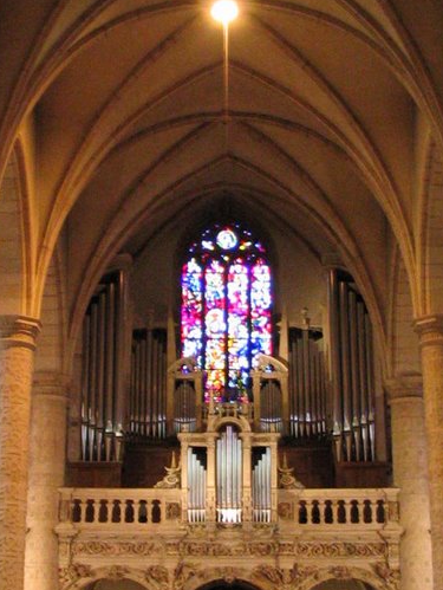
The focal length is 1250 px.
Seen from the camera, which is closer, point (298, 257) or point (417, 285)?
point (417, 285)

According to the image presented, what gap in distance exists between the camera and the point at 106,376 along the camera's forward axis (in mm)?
28487

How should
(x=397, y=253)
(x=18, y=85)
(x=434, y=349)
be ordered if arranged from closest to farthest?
1. (x=18, y=85)
2. (x=434, y=349)
3. (x=397, y=253)

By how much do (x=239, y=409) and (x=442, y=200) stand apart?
664cm

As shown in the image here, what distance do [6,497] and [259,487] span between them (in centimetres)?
659

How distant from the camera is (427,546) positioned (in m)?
24.6

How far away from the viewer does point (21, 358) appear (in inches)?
838

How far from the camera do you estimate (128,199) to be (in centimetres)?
2652

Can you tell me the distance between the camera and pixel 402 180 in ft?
72.2

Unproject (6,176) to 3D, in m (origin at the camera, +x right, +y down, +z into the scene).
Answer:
(-3.64, -2.00, 21.08)

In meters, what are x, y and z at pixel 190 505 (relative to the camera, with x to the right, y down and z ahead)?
(-0.61, 4.16, 25.04)

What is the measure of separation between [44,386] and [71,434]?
2.94 meters

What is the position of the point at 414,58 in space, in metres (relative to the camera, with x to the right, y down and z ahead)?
(2.83, -3.47, 18.32)

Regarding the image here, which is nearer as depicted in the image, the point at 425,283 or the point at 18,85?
the point at 18,85

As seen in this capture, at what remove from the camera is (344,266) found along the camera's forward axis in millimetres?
28958

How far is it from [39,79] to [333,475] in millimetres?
13195

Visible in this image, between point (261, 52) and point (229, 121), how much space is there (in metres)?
3.32

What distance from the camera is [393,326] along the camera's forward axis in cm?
2619

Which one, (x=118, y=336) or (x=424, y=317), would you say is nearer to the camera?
(x=424, y=317)

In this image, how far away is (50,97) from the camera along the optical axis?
22084mm

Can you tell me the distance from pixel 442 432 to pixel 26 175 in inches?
326

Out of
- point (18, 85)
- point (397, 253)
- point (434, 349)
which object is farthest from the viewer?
point (397, 253)

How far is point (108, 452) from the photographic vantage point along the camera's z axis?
28064 millimetres
